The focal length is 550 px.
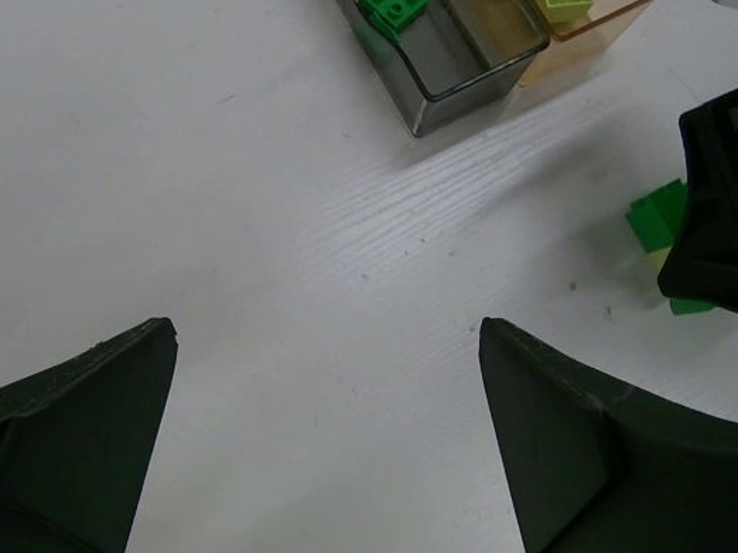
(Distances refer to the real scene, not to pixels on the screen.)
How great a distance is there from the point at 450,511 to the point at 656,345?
0.163m

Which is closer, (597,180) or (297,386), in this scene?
(297,386)

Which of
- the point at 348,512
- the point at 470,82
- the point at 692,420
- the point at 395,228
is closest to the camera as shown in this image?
the point at 692,420

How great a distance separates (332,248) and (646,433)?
0.923 ft

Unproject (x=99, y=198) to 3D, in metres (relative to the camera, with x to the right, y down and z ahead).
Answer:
(-0.170, -0.049, 0.339)

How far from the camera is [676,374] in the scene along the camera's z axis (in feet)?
1.143

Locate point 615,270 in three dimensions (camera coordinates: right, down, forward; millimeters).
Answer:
(156, -4, 356)

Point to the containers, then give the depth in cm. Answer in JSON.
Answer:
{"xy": [454, 89], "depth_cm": 29.9}

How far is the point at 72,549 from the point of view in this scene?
92mm

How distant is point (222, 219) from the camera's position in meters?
0.343

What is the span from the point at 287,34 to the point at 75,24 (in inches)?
5.59

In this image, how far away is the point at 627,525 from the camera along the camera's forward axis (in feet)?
0.244

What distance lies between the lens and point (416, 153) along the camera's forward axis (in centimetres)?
35.8

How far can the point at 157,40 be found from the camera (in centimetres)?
35.8

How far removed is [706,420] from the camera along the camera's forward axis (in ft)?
0.267

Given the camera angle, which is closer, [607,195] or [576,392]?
[576,392]

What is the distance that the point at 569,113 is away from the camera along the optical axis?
1.215ft

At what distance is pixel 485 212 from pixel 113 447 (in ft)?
0.942
